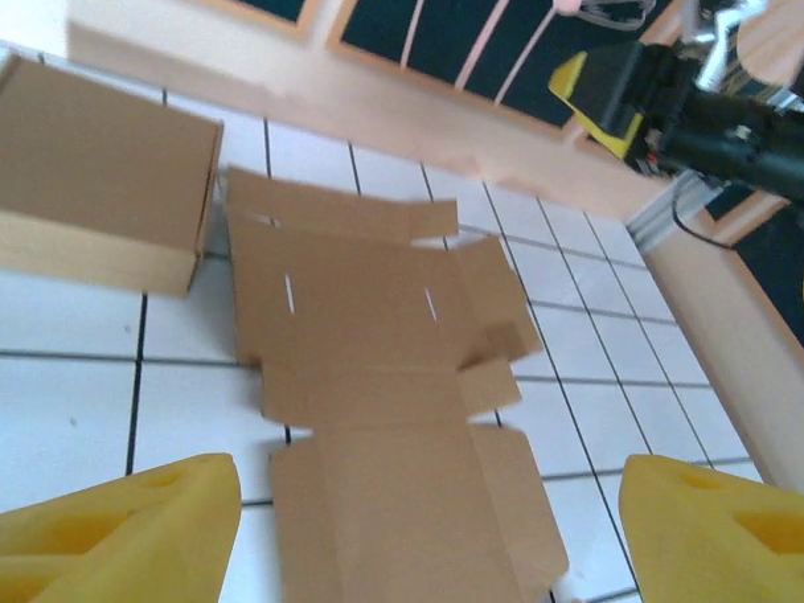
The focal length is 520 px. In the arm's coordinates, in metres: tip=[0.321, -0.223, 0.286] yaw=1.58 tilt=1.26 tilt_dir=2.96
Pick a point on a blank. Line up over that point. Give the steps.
Blank: at (384, 365)
Where the gripper would land: below the picture
Error right in the picture ≈ 0.116 m
Error up in the picture ≈ 0.220 m
Picture right, in the arm's axes = (cos(yaw), sin(yaw)) = (cos(1.58), sin(1.58)) = (-0.009, 1.000)
Picture up, in the arm's axes = (-sin(yaw), cos(yaw)) = (-1.000, -0.009)
Move = error right × picture right + error up × picture up = 0.116 × (-0.009, 1.000) + 0.220 × (-1.000, -0.009) = (-0.221, 0.114) m
New position = tip + move = (0.321, -0.223) + (-0.221, 0.114) = (0.100, -0.109) m
Distance to move = √((-0.221)² + 0.114²) = 0.249 m
Already lined up (within 0.02 m)? 0.249 ≥ 0.02, so no
